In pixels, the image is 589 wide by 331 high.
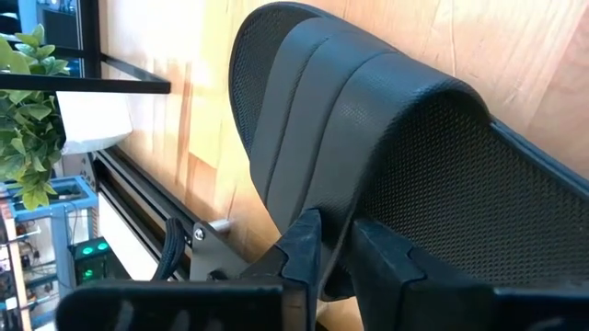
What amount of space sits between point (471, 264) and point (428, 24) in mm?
99

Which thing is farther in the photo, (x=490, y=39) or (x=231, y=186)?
(x=231, y=186)

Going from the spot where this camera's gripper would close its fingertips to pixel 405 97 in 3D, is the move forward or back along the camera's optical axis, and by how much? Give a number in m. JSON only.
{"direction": "back", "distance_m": 0.023}

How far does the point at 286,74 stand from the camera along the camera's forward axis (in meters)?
0.124

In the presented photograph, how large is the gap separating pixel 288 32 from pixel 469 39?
3.04 inches

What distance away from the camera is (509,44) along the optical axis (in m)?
0.109

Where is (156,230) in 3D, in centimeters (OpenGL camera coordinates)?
(-14.0, -6.1, -29.6)

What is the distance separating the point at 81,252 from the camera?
2.899m

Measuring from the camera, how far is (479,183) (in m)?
0.106

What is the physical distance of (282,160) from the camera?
127 millimetres

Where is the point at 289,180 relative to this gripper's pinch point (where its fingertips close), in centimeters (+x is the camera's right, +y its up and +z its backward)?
(-1.3, 1.4, -1.4)

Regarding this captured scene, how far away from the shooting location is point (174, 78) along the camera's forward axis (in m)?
0.267

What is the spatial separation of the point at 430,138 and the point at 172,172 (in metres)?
0.251

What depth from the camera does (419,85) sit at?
8.7 cm

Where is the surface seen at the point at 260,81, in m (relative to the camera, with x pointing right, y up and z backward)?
(-0.018, 0.044, -0.149)

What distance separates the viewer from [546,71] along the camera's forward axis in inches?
4.06

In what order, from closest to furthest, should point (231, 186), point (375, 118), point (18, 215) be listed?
point (375, 118), point (231, 186), point (18, 215)

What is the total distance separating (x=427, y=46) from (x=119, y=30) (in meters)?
0.343

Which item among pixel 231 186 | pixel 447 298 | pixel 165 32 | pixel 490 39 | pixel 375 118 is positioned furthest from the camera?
pixel 165 32

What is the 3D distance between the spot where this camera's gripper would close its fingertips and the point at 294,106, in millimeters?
47

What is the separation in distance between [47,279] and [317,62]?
3.935 meters

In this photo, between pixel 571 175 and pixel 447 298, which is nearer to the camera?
pixel 447 298

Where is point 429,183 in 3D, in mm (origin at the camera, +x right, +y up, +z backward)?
(50, -6, -113)

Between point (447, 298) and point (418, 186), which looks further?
point (418, 186)

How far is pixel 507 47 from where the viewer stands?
10.9 cm

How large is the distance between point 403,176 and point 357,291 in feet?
0.173

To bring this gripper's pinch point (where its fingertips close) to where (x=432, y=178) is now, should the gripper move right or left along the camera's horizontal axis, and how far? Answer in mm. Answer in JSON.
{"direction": "right", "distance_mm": 41}
